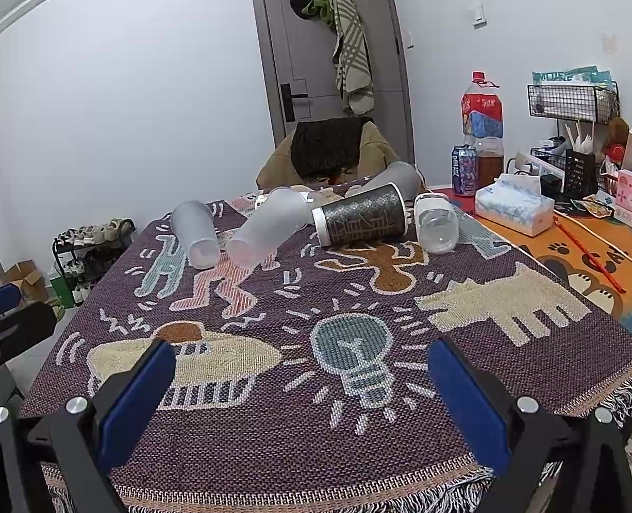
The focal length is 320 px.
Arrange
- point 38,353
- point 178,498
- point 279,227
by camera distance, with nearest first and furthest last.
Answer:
point 178,498 → point 279,227 → point 38,353

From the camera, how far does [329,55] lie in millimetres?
1666

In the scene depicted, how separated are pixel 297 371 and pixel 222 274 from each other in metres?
0.24

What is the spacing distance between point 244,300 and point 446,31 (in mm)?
1608

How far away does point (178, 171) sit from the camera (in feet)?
6.01

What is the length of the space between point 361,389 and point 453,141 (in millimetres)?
1598

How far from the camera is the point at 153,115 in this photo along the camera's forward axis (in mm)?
1648

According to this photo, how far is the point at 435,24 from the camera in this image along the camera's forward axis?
4.080 ft

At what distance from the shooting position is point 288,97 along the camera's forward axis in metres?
1.75

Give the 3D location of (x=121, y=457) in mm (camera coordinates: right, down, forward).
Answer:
(-53, 57, 62)

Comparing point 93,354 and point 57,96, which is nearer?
point 93,354

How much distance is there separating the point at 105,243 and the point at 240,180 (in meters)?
0.99

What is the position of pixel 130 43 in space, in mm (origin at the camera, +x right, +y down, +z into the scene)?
(-1152, -1345, 1401)

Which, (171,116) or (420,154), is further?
(420,154)

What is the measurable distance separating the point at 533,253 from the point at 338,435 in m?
0.41

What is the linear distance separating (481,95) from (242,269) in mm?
666

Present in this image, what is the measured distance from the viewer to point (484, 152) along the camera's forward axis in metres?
0.65

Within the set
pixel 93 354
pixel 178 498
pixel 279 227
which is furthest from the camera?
pixel 279 227

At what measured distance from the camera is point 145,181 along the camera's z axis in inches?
71.36

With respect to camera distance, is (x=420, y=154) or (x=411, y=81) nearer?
(x=411, y=81)

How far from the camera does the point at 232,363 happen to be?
29.7cm

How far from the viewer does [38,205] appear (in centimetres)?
169.8

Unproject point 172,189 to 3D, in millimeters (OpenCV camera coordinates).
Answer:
(-927, -434, 1871)
